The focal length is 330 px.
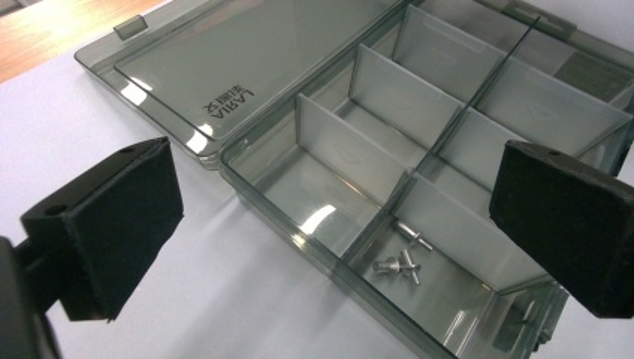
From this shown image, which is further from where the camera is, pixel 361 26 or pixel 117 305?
pixel 361 26

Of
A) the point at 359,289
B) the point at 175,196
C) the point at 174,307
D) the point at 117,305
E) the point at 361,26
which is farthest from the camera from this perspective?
the point at 361,26

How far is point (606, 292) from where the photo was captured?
61 millimetres

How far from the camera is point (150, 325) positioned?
0.454ft

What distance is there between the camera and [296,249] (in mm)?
158

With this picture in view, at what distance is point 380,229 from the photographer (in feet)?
0.54

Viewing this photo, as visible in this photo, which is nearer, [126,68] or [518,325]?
[518,325]

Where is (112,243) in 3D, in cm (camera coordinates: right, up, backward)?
(-4.1, -1.3, -6.4)

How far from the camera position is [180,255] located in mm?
154

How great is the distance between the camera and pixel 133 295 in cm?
14.4

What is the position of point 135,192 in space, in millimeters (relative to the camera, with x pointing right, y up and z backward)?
(-40, -3, -71)

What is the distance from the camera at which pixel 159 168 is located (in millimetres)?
80

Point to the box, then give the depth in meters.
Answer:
(284, 225), 0.125 meters

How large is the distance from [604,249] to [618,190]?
0.037 feet

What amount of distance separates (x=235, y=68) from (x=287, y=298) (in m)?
0.15

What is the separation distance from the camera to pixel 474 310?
0.485 feet

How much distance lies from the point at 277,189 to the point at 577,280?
0.428 ft

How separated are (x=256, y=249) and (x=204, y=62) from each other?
13.2 centimetres
